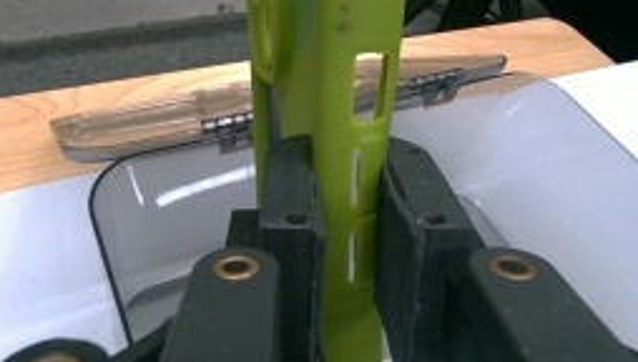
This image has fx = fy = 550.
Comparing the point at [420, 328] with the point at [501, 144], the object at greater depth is the point at [501, 144].
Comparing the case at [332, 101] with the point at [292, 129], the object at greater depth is the point at [292, 129].
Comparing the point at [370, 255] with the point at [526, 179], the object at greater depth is the point at [526, 179].
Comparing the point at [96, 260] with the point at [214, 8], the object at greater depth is the point at [214, 8].
